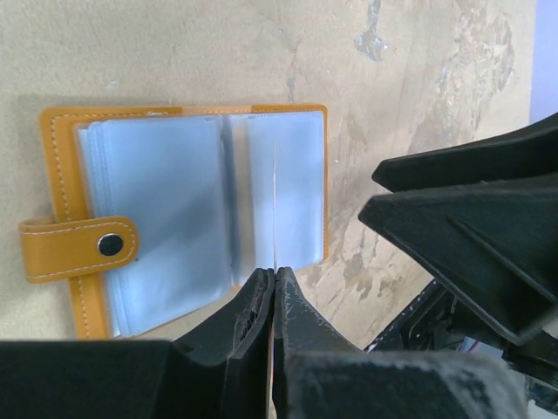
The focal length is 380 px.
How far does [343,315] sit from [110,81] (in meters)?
0.23

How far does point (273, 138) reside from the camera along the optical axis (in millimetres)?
207

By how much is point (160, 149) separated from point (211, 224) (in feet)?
0.15

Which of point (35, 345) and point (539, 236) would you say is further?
point (539, 236)

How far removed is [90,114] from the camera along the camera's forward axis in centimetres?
15.3

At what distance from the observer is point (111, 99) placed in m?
0.16

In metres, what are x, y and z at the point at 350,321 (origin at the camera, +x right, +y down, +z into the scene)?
(0.059, 0.093, 0.308)

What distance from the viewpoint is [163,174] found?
167mm

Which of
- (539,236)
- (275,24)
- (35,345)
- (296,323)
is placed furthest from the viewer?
(275,24)

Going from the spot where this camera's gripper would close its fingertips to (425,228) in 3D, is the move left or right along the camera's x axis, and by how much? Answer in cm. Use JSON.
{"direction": "right", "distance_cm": 6.2}

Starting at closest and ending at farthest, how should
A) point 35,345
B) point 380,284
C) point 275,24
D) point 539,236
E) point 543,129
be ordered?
point 35,345 < point 539,236 < point 543,129 < point 275,24 < point 380,284

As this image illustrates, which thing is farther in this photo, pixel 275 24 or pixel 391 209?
pixel 275 24

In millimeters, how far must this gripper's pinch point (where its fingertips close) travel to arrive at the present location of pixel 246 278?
70

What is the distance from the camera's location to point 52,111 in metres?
0.15

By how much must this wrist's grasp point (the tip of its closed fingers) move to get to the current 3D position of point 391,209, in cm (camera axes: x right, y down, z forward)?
(4.8, -2.6, 0.6)

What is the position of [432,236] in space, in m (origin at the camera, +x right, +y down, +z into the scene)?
(0.063, 0.011, 0.152)

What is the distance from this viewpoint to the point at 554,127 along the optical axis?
0.542ft

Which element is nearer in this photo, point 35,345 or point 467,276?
point 35,345

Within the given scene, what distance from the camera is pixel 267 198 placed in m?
0.21

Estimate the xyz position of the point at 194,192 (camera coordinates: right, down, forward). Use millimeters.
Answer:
(-40, -8, 179)

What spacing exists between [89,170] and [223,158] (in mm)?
63

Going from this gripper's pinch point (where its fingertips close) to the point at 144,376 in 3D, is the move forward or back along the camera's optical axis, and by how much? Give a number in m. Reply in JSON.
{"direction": "back", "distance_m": 0.117}

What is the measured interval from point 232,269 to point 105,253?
73 mm

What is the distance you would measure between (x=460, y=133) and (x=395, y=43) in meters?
0.15

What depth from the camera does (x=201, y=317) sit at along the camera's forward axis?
21.0cm

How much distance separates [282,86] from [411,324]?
10.44 inches

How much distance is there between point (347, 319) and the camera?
1.000 feet
